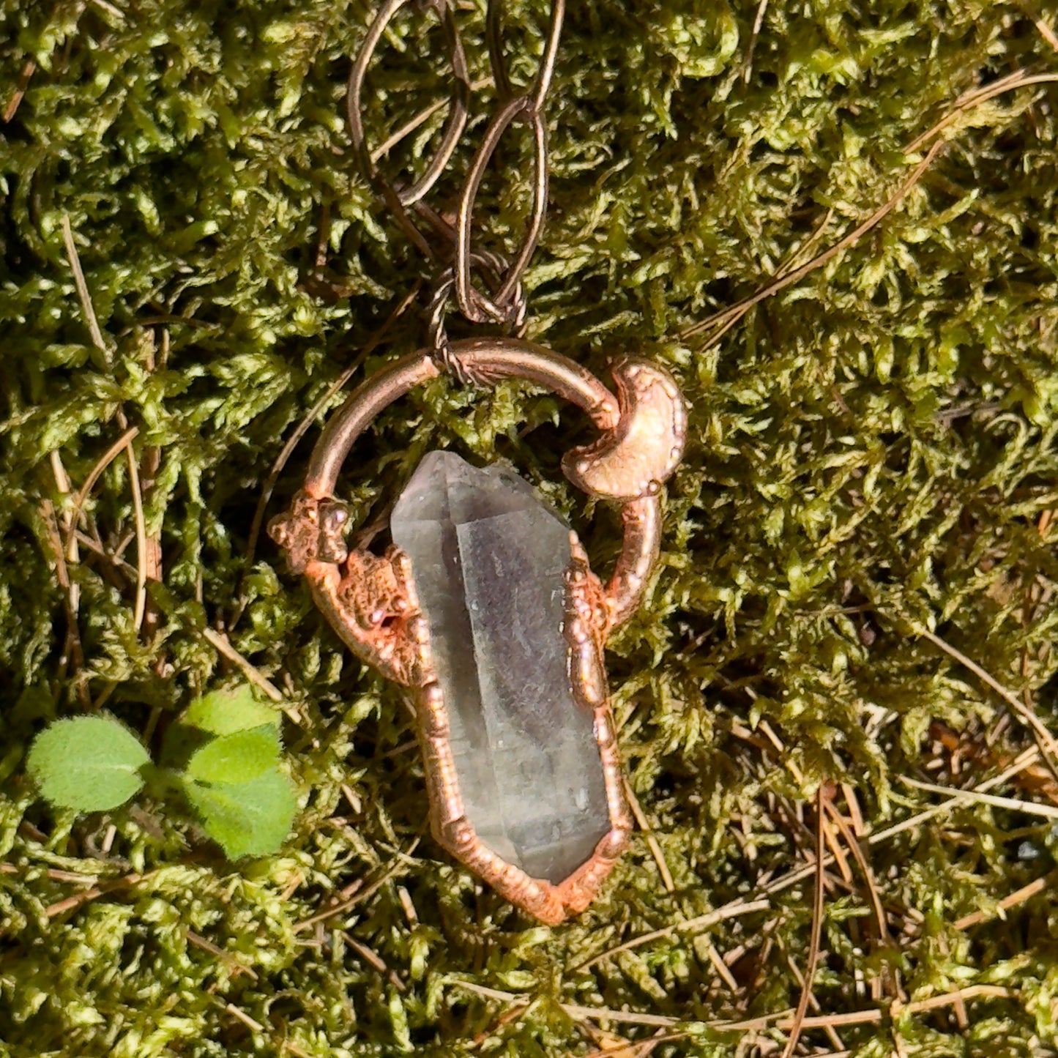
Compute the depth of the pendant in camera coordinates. About 175 millimeters.
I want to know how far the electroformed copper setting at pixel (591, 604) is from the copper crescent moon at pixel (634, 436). About 19 millimeters.
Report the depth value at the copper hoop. About 175 millimeters.
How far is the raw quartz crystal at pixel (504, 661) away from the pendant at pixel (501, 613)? About 5 millimeters.
